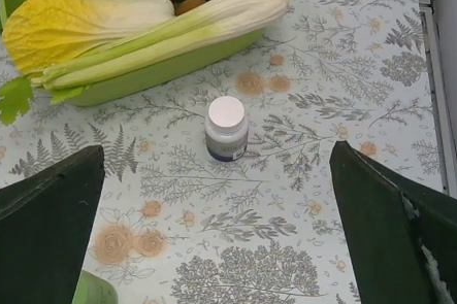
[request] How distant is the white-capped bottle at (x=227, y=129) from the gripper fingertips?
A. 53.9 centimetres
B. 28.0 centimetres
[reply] B.
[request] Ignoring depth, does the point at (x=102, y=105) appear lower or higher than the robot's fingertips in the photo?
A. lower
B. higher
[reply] B.
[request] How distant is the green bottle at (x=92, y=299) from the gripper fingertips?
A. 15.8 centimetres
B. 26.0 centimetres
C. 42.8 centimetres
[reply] B.
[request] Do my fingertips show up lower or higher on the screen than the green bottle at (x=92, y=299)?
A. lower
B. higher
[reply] B.
